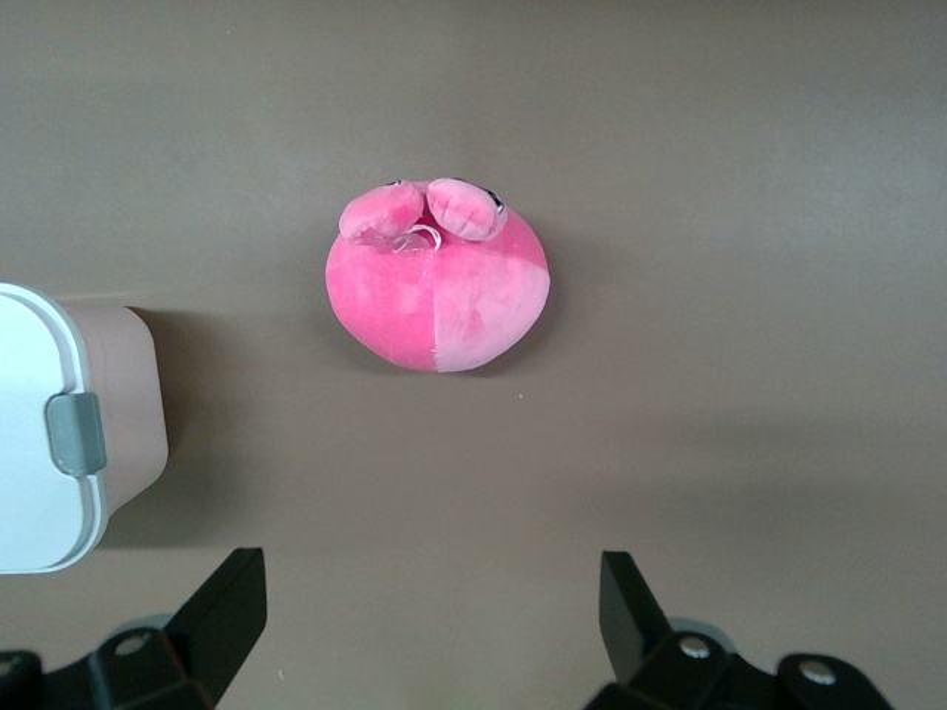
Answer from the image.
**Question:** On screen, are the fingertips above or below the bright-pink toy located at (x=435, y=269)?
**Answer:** Below.

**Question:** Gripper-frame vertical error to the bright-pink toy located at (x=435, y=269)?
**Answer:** 0.093 m up.

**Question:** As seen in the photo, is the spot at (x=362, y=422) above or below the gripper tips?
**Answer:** Above.

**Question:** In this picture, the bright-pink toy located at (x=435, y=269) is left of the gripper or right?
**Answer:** Left.

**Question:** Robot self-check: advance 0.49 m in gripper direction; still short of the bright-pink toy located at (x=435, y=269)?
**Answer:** No.

